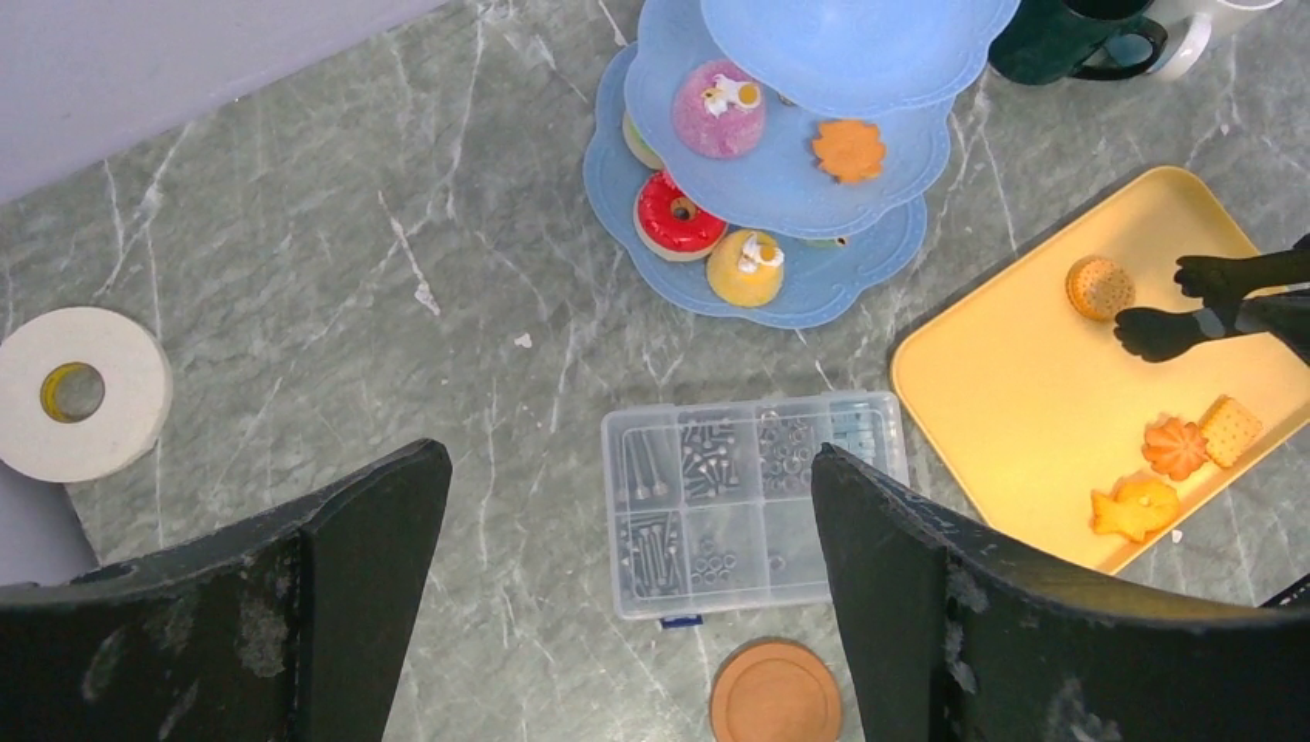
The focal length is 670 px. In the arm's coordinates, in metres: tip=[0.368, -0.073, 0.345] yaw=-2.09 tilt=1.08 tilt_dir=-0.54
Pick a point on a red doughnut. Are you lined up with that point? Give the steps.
Red doughnut: pixel (680, 231)
Spot straight below the gripper: (622, 488)
Offset right in the picture ≈ 0.036 m
Offset up in the picture ≈ 0.178 m
Picture right, in the arm's axes = (cos(yaw), sin(yaw)) = (cos(-2.09), sin(-2.09)) = (-0.496, -0.868)
Picture up, in the arm's axes = (-sin(yaw), cos(yaw)) = (0.868, -0.496)
Move = offset right × picture right + offset up × picture up = 0.036 × (-0.496, -0.868) + 0.178 × (0.868, -0.496) = (0.137, -0.120) m
New position = tip + move = (0.368, -0.073) + (0.137, -0.120) = (0.505, -0.193) m
Length of the move = √(0.137² + (-0.120)²) = 0.182 m
Lined up (within 0.02 m)? 0.182 ≥ 0.02, so no
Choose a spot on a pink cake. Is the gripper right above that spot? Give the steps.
Pink cake: pixel (720, 96)
Spot straight below the gripper: (622, 488)
Offset right in the picture ≈ 0.049 m
Offset up in the picture ≈ 0.215 m
Picture right, in the arm's axes = (cos(yaw), sin(yaw)) = (cos(-2.09), sin(-2.09)) = (-0.496, -0.868)
Picture up, in the arm's axes = (-sin(yaw), cos(yaw)) = (0.868, -0.496)
Move = offset right × picture right + offset up × picture up = 0.049 × (-0.496, -0.868) + 0.215 × (0.868, -0.496) = (0.162, -0.149) m
New position = tip + move = (0.368, -0.073) + (0.162, -0.149) = (0.530, -0.222) m
Length of the move = √(0.162² + (-0.149)²) = 0.220 m
Lined up (within 0.02 m)? 0.220 ≥ 0.02, so no
